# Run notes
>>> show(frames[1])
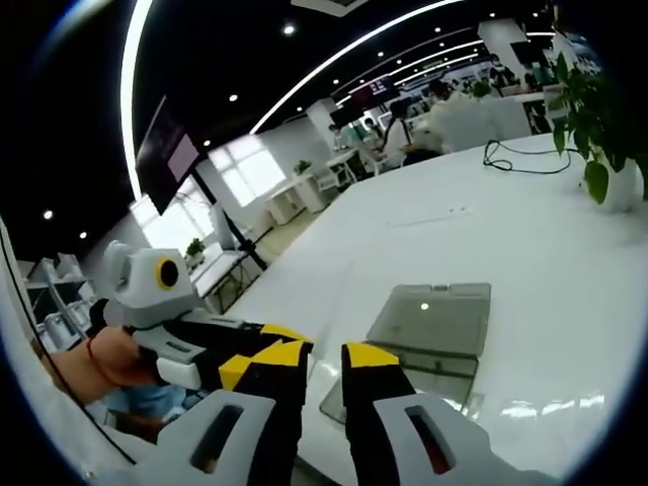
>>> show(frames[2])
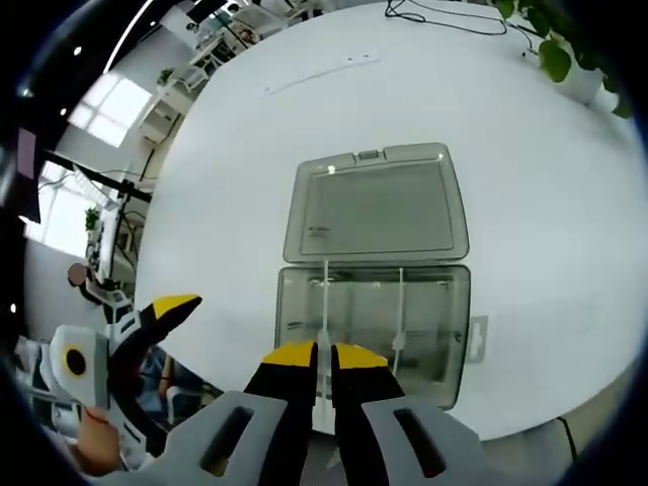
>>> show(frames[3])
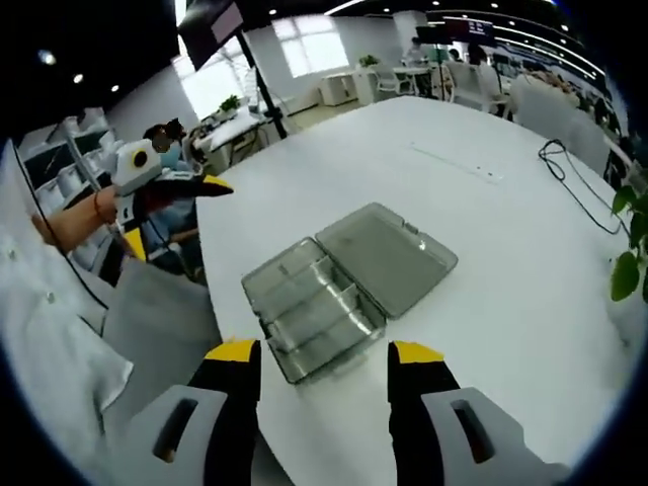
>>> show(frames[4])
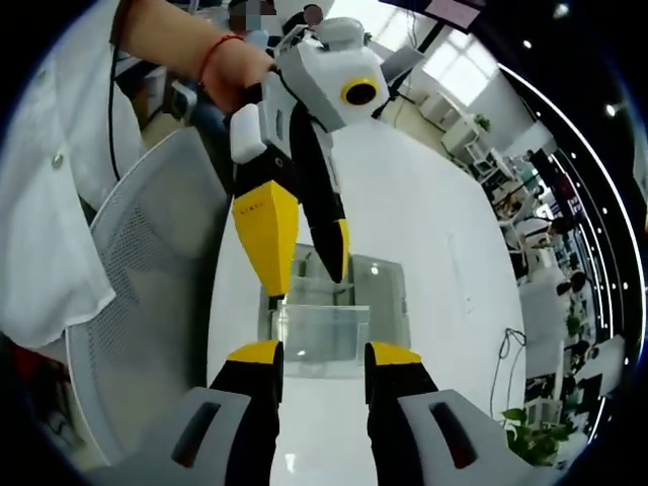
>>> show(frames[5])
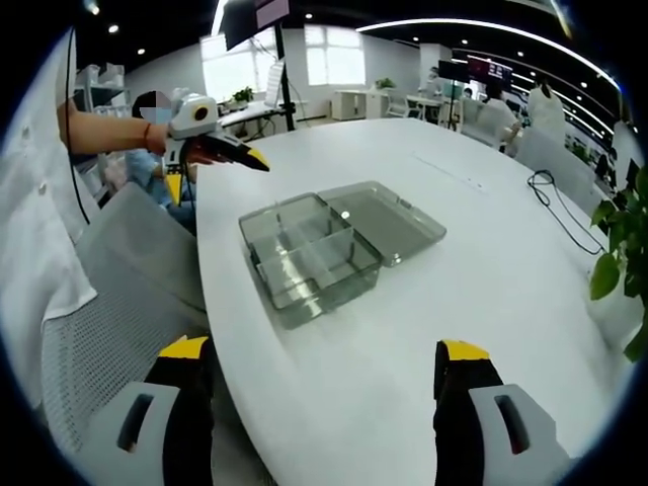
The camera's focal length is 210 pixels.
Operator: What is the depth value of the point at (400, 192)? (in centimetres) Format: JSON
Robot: {"result_cm": 38.7}
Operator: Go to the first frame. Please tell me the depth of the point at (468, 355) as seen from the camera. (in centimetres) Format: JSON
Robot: {"result_cm": 17.0}
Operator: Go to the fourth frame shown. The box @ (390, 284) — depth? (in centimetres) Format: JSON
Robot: {"result_cm": 36.1}
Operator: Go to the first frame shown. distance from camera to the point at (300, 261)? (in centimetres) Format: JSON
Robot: {"result_cm": 75.2}
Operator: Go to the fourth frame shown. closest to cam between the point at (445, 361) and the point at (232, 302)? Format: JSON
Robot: {"result": "point at (232, 302)"}
